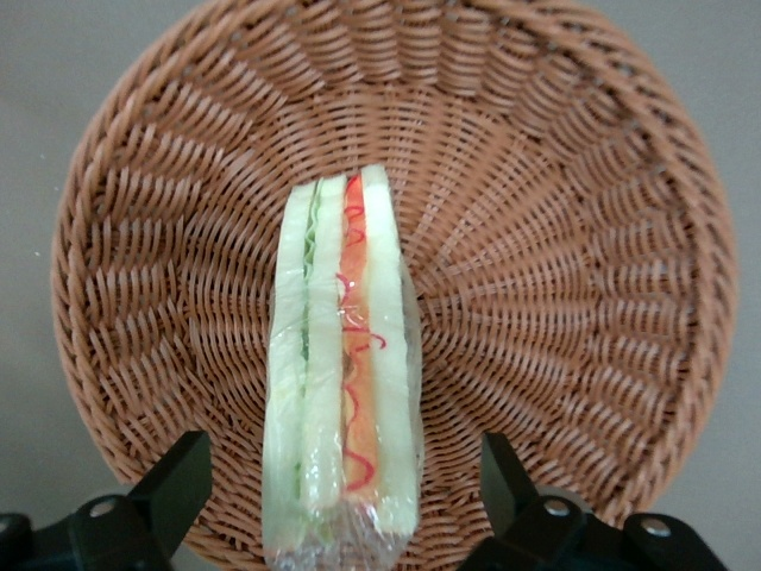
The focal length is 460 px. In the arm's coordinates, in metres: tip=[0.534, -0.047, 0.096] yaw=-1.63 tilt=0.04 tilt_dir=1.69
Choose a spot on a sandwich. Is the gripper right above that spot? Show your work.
Sandwich: at (343, 357)
Spot straight below the gripper: (349, 439)
Error right in the image ~ -0.001 m
Error up in the image ~ 0.031 m
Image right, in the arm's axes = (cos(yaw), sin(yaw)) = (cos(-1.63), sin(-1.63)) = (-0.059, -0.998)
Image up, in the arm's axes = (-sin(yaw), cos(yaw)) = (0.998, -0.059)
Move = error right * image right + error up * image up = -0.001 * (-0.059, -0.998) + 0.031 * (0.998, -0.059) = (0.031, -0.001) m
Target = tip + move = (0.534, -0.047) + (0.031, -0.001) = (0.565, -0.048) m
Length of the move = sqrt(0.031**2 + (-0.001)**2) = 0.031 m
Lined up (within 0.02 m)? 0.031 >= 0.02, so no
